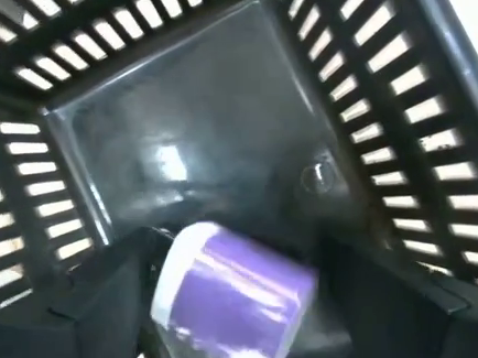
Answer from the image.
### how far to the black basket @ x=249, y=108 from the fingertips
A rough figure will do. Use a full sentence.
The straight-line distance between the gripper tips and the black basket is 50 mm.

